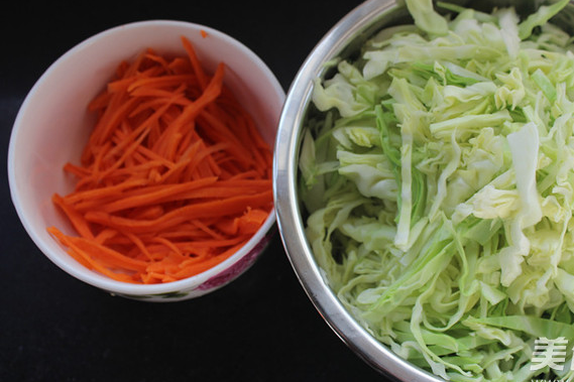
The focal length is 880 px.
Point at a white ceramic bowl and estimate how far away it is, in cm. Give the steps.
Position in the image: (71, 129)
Opposite edges: (26, 228), (232, 38)
Size in the image = √((232 − 26)² + (228 − 38)²) = 280 px
True size ≈ 11.5 cm
Depth = focal length × true size ÷ size in the image = 880 × 11.5 ÷ 280 = 36.1 cm
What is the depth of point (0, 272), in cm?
39.5
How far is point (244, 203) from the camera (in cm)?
35.5
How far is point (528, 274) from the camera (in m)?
0.32
